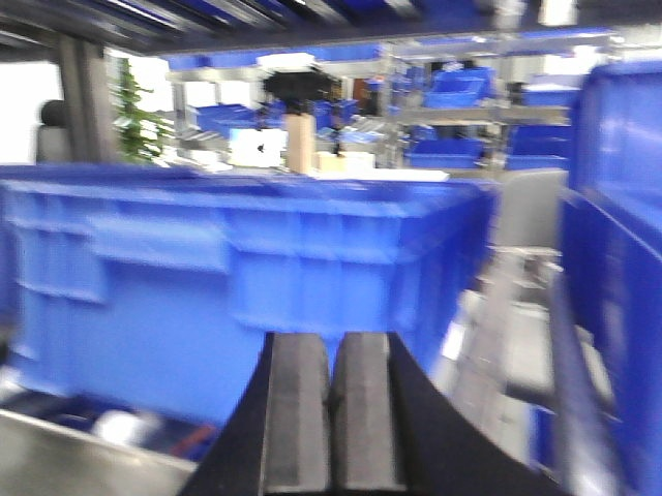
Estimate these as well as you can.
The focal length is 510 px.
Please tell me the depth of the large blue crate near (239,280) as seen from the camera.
32.0 cm.
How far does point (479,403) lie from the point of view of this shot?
40.9 cm.
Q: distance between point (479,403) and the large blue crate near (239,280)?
22.4 cm.
